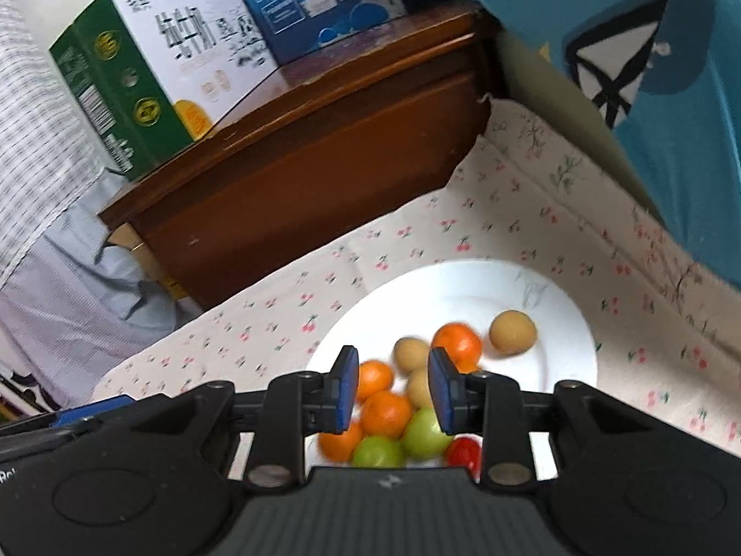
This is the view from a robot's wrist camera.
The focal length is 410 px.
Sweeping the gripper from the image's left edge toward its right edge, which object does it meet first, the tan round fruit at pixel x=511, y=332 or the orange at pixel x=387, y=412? the orange
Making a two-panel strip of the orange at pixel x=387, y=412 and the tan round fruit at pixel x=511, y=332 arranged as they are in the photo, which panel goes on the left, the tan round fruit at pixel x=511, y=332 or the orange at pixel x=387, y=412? the orange
